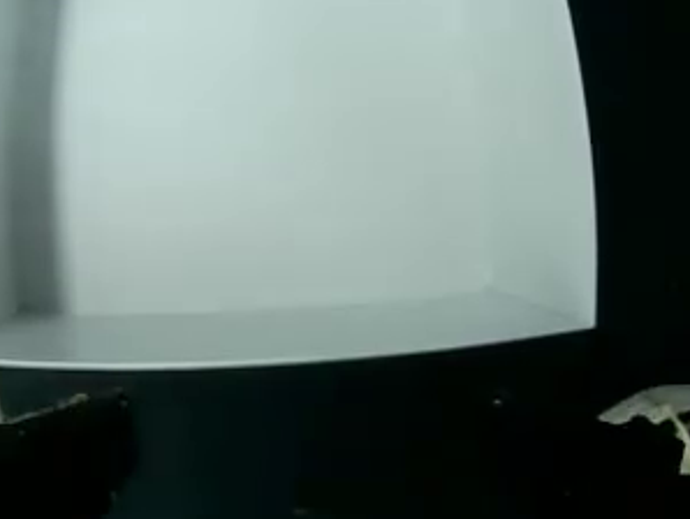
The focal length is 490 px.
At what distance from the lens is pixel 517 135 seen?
287 mm

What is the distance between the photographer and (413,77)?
340mm

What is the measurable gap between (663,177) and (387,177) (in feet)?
0.841

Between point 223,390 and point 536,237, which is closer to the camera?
point 536,237

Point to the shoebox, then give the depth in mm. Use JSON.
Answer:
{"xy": [248, 79], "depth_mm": 330}

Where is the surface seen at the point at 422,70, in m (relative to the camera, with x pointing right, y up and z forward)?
(0.059, 0.139, 0.341)

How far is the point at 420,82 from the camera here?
1.119 feet

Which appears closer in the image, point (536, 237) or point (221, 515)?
point (536, 237)

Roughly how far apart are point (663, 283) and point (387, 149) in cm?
27.7

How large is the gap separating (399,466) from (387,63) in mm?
307

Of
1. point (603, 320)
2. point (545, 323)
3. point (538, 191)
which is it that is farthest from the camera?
point (603, 320)

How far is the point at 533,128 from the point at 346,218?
5.65 inches

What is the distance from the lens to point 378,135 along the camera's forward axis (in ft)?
1.119

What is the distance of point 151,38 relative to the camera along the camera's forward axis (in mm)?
321

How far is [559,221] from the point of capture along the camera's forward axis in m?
0.246

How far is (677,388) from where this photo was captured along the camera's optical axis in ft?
1.146

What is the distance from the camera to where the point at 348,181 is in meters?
0.341

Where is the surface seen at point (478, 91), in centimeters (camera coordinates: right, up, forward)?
(10.1, 12.5, 34.3)
